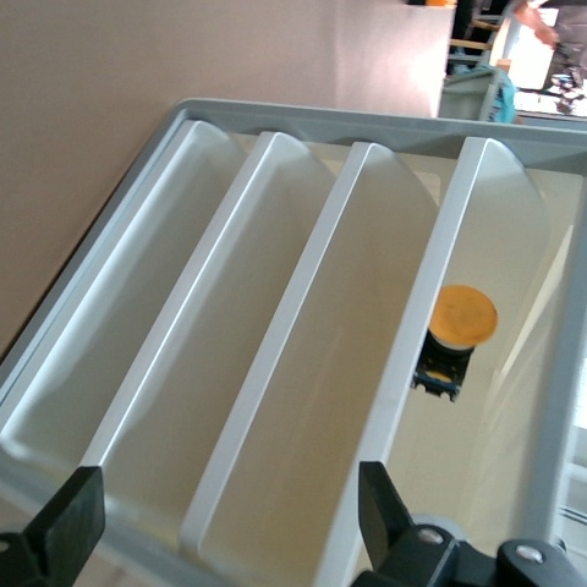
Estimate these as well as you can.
The side-to-side move that centers the gripper on the yellow-capped button seen at (x=455, y=336) is 11.2cm right.
Ignoring sideways offset, the yellow-capped button seen at (x=455, y=336) is ahead of the fingertips along the approach axis by 8.8cm.
